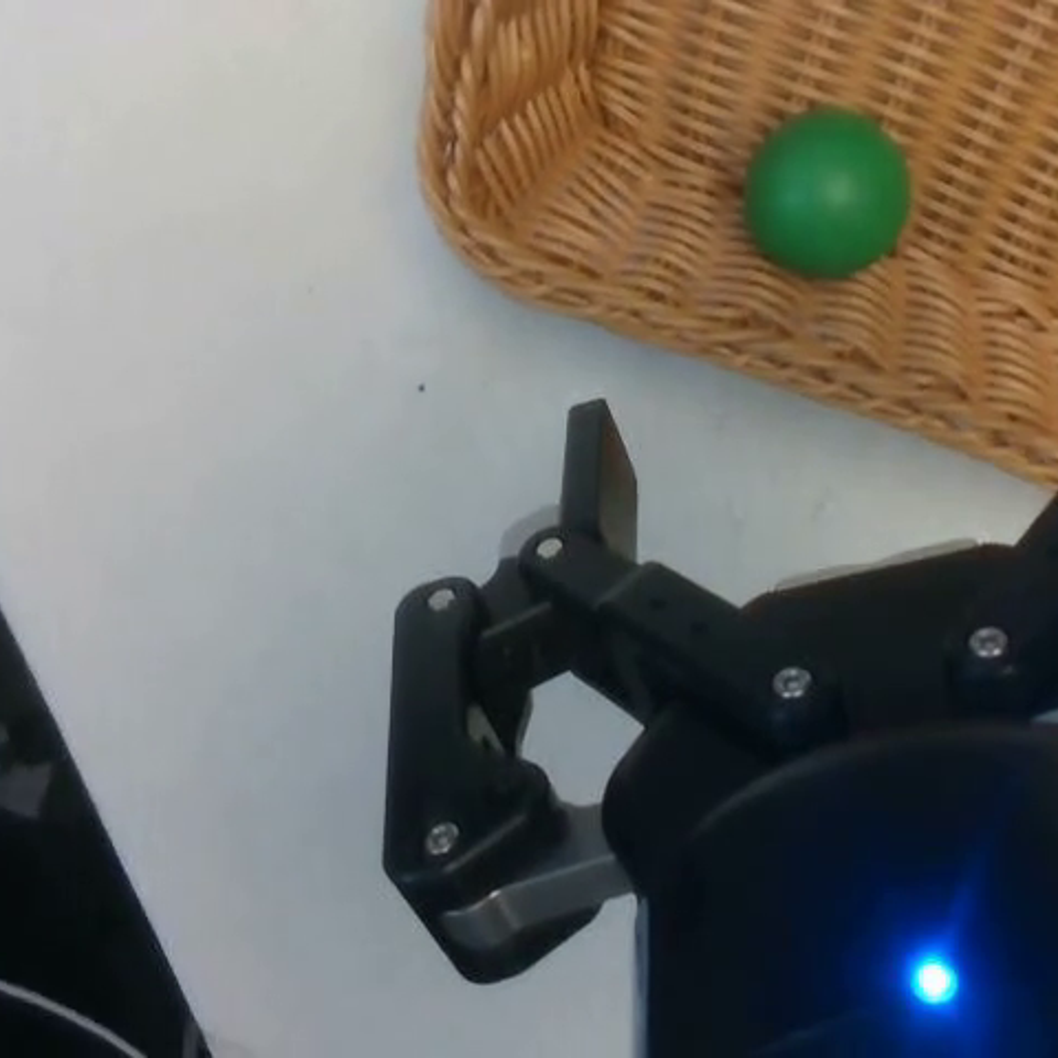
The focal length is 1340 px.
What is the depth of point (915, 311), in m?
0.377
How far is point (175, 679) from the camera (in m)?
0.511
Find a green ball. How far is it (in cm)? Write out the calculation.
Location: (825, 181)
Edges: (828, 109), (828, 276)
Span in the image = 276 - 109 = 167 px
Actual span ≈ 4.2 cm
Depth = focal length · actual span / span in the image = 1340 · 4.2 / 167 = 33.7 cm
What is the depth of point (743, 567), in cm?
45.8
